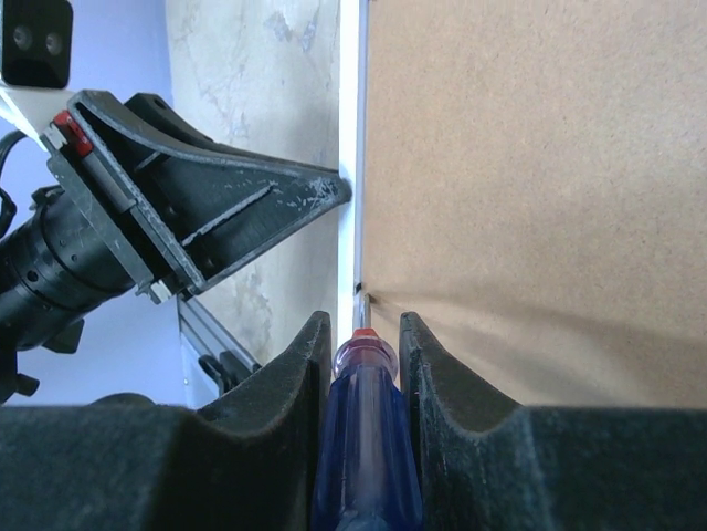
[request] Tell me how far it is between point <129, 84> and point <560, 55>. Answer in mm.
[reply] Roughly 530mm.
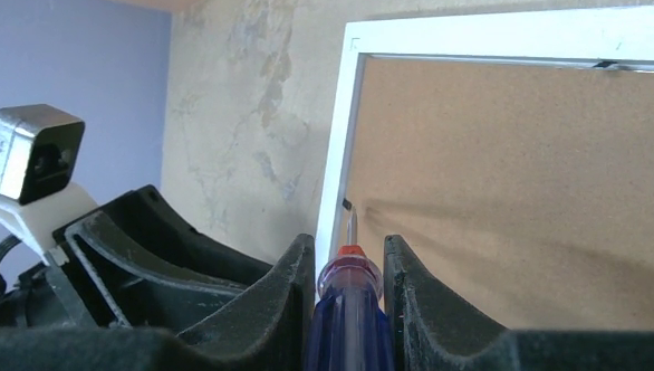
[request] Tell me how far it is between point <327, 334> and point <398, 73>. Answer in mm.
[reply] Roughly 144mm.
